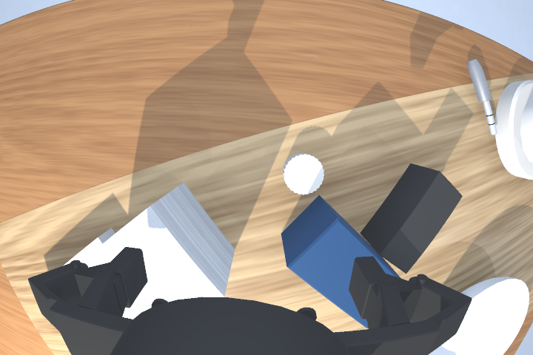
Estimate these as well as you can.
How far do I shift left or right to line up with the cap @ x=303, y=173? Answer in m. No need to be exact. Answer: 0.03 metres to the right
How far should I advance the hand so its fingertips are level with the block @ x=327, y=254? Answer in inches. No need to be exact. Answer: 1 inch
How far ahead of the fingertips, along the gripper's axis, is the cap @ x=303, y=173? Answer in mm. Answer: 63 millimetres
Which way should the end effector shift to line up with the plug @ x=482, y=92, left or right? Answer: right
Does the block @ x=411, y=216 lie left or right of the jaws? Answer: right
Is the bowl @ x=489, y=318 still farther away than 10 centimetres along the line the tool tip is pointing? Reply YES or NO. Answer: NO
